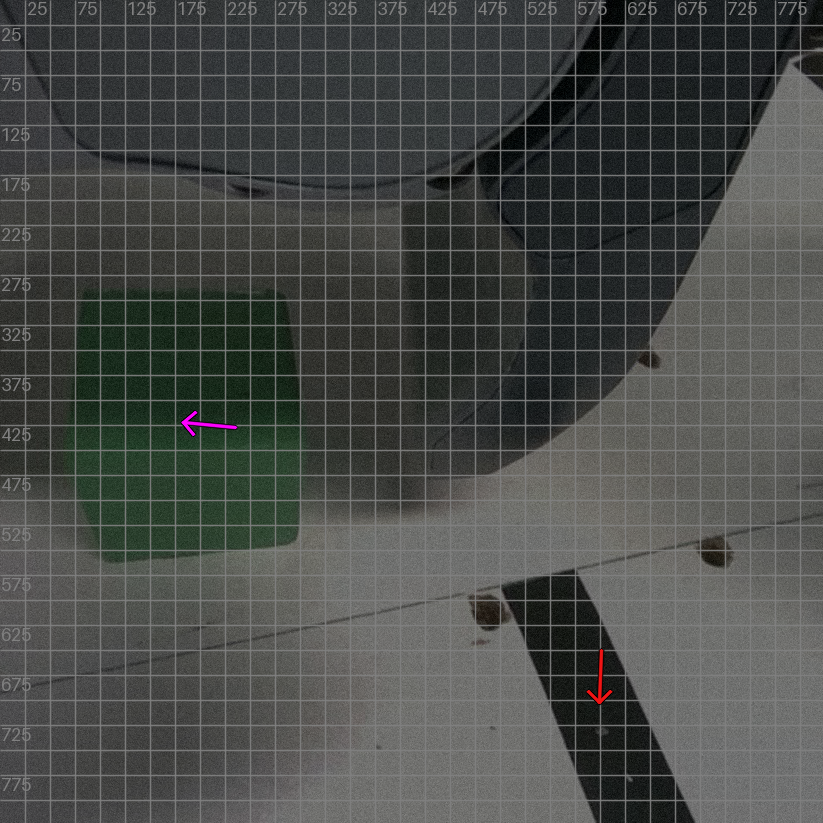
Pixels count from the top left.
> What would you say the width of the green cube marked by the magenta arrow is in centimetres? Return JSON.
{"estimate_cm": 3.7}
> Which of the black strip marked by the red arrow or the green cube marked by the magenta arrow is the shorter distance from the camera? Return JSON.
{"estimate": "green cube"}
